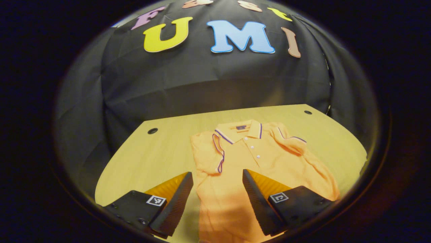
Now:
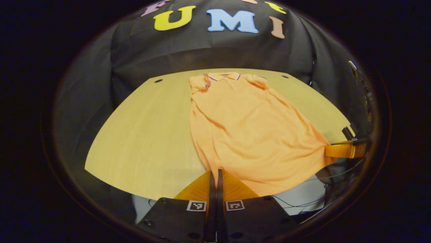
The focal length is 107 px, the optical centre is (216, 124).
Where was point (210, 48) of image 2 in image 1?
[215, 81]
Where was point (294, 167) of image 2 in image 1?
out of view
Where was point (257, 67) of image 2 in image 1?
[275, 102]
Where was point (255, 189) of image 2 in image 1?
out of view
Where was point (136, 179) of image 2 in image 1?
out of view
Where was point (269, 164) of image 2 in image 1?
out of view
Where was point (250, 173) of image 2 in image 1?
out of view
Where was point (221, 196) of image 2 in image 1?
on the gripper
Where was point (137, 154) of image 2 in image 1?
out of view
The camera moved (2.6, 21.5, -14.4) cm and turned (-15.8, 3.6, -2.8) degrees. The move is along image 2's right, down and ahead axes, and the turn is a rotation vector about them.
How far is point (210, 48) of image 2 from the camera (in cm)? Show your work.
In image 1: (215, 81)
Lens distortion: too large to triangulate
Depth ≈ 58.4 cm
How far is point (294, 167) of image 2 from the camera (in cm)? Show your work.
In image 1: out of view, so can't triangulate
Depth ≈ 15.8 cm
